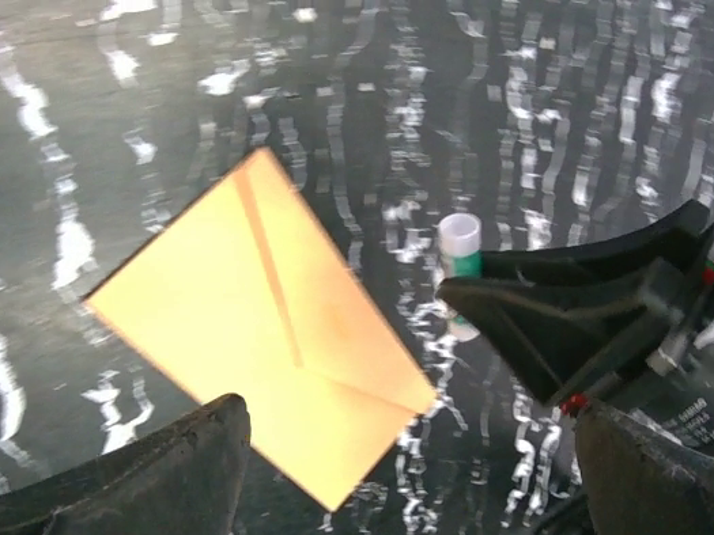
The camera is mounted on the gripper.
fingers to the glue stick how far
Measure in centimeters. Looks like 15.6 centimeters.
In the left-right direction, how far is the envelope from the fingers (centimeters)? From here, 9.3 centimeters left.
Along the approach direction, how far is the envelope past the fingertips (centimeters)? 12.5 centimeters along the approach axis.
